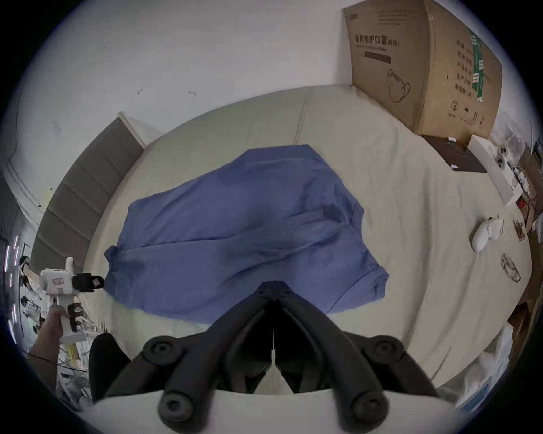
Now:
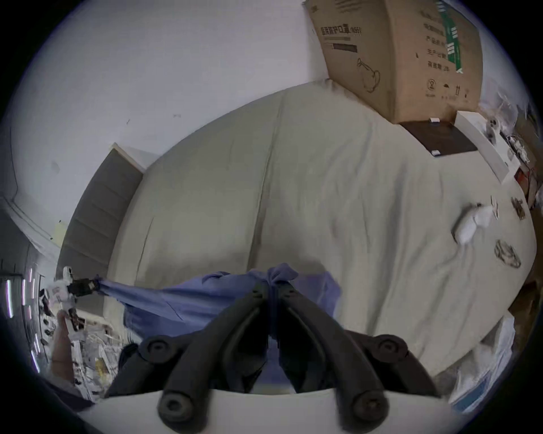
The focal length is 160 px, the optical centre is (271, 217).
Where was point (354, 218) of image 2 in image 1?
[389, 213]
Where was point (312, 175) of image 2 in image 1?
[343, 165]
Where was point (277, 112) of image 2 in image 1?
[300, 104]
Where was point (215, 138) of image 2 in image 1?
[230, 120]
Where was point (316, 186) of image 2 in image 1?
[348, 176]
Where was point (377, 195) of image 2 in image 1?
[408, 194]
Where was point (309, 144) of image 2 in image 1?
[338, 137]
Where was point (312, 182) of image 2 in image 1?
[344, 171]
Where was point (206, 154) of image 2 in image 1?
[220, 133]
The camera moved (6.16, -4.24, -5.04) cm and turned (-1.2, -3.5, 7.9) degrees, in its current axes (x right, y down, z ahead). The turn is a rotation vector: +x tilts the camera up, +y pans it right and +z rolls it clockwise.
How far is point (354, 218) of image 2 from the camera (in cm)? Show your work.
Match in image 1: (389, 213)
Lens distortion: too large to triangulate
Depth by eye ≈ 26.3 cm
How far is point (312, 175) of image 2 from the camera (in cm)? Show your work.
Match in image 1: (343, 165)
Lens distortion: too large to triangulate
Depth by eye ≈ 34.3 cm
